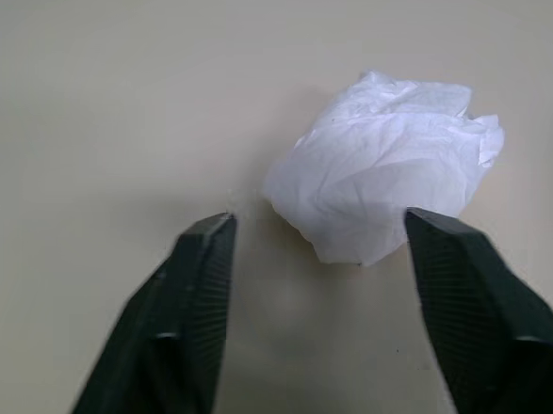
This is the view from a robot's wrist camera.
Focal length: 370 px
Input: Estimate the true distance between the spot at (170,201) and the spot at (287,158). In centimeters, please.
Output: about 4.5 cm
Input: Is the spot at (317,171) out past 17 cm from the camera? Write 1 for yes and 0 for no.
Output: 0
Input: Find a crumpled tissue. Give the pixel, then the depth in centimeters.
Output: (386,177), 10.4 cm
